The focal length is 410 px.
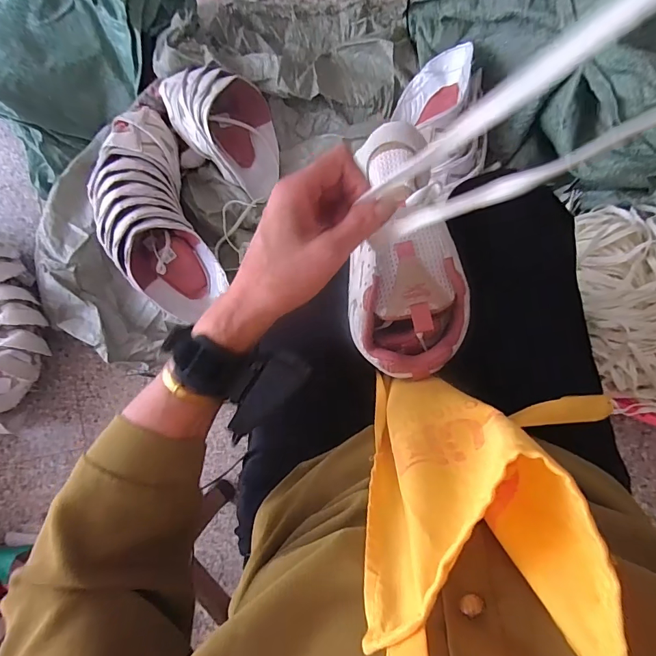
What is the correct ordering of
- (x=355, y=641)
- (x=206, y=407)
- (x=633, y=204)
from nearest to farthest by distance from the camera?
1. (x=355, y=641)
2. (x=206, y=407)
3. (x=633, y=204)

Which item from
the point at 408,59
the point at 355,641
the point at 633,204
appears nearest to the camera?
the point at 355,641

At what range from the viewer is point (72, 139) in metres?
0.73

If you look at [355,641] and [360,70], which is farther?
[360,70]

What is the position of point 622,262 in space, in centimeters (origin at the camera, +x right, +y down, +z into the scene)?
(39.8, -8.9, 55.3)

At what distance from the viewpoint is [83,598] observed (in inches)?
8.56

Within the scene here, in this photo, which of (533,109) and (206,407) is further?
(533,109)

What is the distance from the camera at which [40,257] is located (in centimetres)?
69.3

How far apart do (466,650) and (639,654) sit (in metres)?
0.07

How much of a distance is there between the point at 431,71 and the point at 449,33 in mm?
56

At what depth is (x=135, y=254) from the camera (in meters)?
0.66

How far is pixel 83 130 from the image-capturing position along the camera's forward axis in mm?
732

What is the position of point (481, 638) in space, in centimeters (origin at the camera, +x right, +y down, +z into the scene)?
(7.0, 14.3, 18.7)

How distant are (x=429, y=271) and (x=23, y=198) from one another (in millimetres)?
837

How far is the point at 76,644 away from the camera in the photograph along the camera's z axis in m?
0.20

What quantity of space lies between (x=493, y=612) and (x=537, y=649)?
0.02 meters

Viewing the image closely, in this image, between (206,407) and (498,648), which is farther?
(206,407)

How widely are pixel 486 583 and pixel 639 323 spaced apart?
0.48 metres

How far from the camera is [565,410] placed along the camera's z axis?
34.0cm

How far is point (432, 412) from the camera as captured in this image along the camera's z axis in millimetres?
291

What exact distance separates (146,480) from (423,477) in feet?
0.55

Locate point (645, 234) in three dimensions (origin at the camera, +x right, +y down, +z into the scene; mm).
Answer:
(431, -126, 556)

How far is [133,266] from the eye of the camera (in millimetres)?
647
